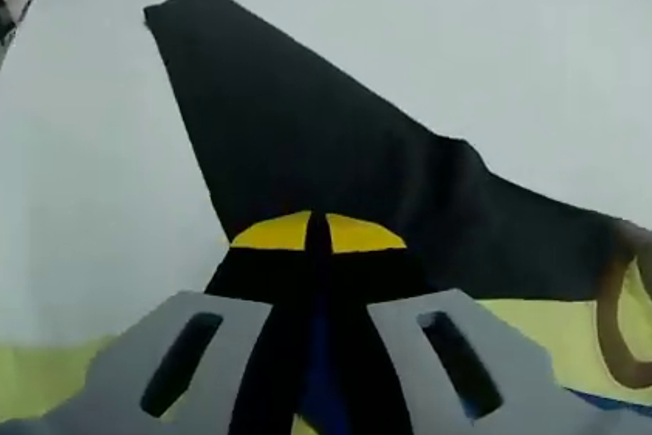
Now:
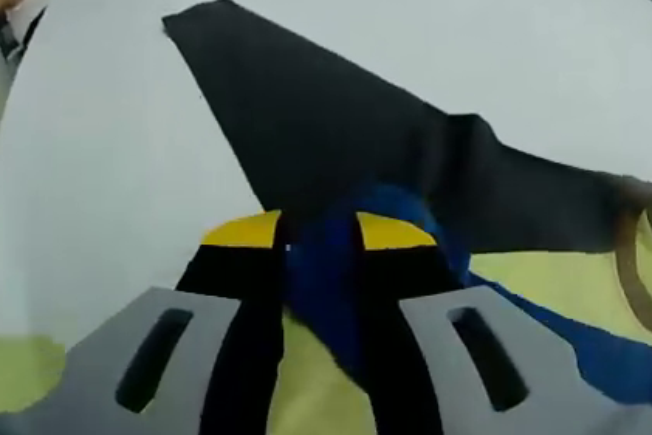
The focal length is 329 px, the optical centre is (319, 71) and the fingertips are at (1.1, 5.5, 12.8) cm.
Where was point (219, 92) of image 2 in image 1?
[193, 91]
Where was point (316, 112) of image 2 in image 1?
[289, 121]
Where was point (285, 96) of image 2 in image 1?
[258, 100]
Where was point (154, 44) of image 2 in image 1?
[136, 35]
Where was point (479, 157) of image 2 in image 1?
[464, 189]
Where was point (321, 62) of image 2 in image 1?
[301, 63]
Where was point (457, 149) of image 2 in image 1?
[441, 178]
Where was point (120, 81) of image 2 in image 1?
[97, 75]
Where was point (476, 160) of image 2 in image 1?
[461, 192]
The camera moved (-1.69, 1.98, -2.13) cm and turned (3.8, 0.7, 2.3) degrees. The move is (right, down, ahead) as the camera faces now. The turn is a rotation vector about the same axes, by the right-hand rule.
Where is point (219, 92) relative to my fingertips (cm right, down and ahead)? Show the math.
Same point in image 1: (193, 91)
Lens distortion: too large to triangulate
Estimated depth ≈ 24.2 cm
Right of the camera ≈ -7.7 cm
Down from the camera ≈ 1.6 cm
From the fingertips = (right, down, depth) - fingertips = (-7.7, 1.6, 24.2) - (1.1, 5.5, 12.8) = (-8.8, -3.9, 11.4) cm
Between the fingers? no
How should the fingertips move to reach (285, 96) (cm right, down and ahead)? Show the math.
Same point in image 1: (258, 100)
Lens distortion: small
Corrected for the turn = (258, 100) rotated by (-3.8, -0.7, -2.3) degrees = (255, 125)
Shift in x = 255 - 285 = -30 px
Pixels from centre = 255 - 319 = -64 px
Depth = (focal length × move right - pixels from centre × move ahead) / shift = (329 × (-1.69) - (-64) × (-2.13)) / (-30) = (-556.01 - 136.32) / (-30) = -692.33 / (-30) = 23.1 cm
Right of the camera = (x - centre x) × depth / focal length = (285 - 319) × 23.1 / 329 = -2.4 cm
Down from the camera = (y - centre y) × depth / focal length = (96 - 71) × 23.1 / 329 = 1.8 cm
From the fingertips = (right, down, depth) - fingertips = (-2.4, 1.8, 23.1) - (1.1, 5.5, 12.8) = (-3.5, -3.7, 10.3) cm
Between the fingers? no
